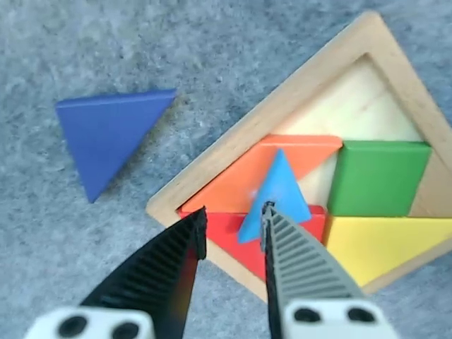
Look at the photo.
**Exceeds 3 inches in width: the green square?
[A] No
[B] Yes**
[A]

